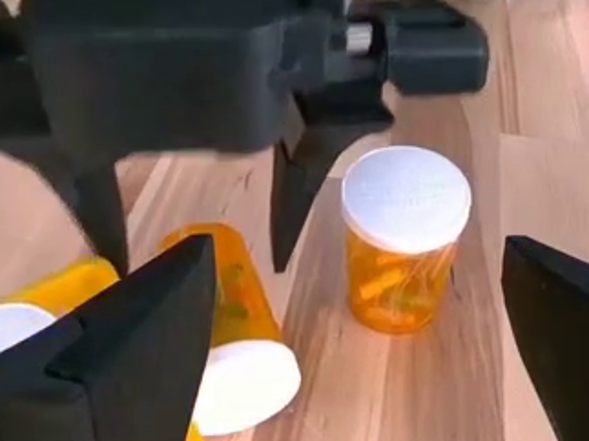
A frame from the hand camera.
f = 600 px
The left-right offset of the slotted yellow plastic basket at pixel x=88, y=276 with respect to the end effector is 8.5 cm left.
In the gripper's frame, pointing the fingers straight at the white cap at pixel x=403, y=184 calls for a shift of 2.1 cm right and 2.6 cm down.
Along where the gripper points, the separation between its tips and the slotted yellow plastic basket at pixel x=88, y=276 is 7.4 cm.
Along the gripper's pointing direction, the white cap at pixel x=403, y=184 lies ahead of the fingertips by 9.5 cm.
